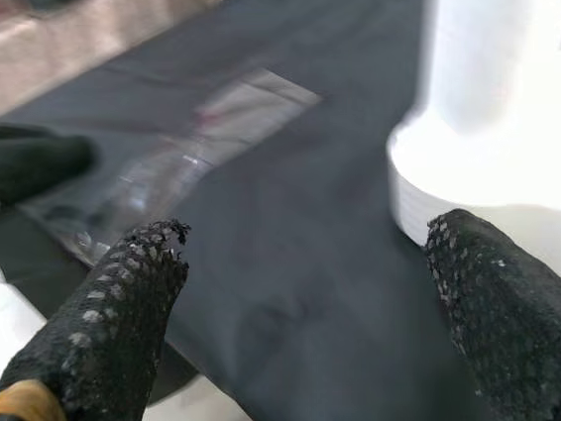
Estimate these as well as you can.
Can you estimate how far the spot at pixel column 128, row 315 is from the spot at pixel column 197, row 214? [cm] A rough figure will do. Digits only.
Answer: 15
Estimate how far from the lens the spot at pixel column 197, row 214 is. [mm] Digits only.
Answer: 213
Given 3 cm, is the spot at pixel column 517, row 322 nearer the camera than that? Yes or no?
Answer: No
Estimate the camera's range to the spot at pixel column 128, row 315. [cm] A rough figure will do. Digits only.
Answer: 7
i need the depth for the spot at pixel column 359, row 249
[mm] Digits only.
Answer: 176
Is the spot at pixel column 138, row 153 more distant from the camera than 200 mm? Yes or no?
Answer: Yes
